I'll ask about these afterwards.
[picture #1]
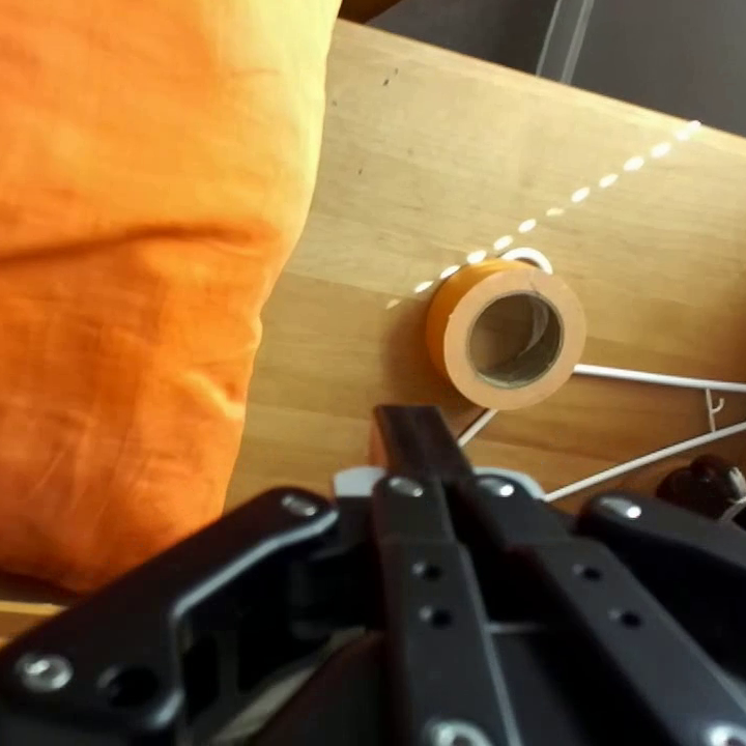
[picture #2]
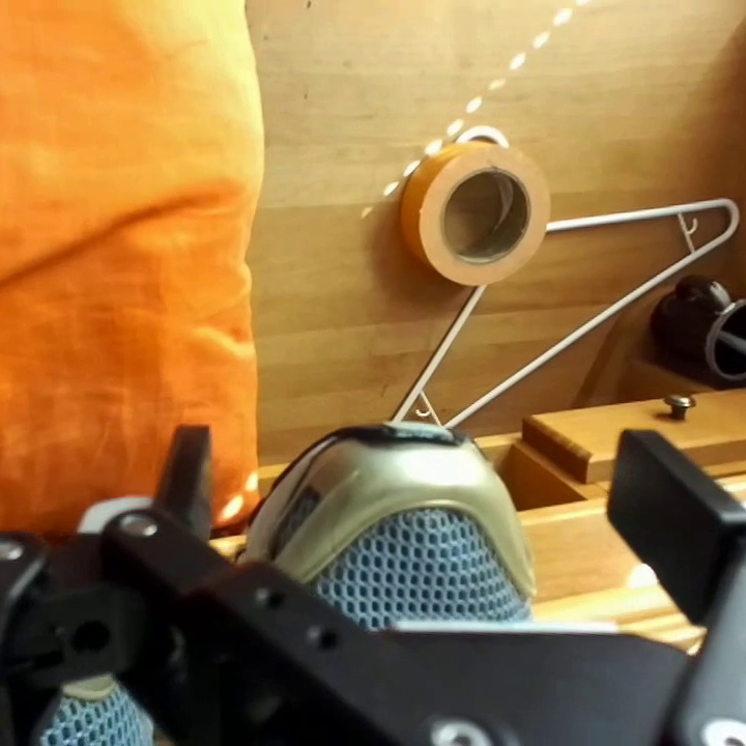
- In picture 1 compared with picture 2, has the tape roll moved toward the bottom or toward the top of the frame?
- Toward the bottom.
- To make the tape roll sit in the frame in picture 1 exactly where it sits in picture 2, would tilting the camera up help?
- No.
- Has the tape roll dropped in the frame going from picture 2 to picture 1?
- Yes.
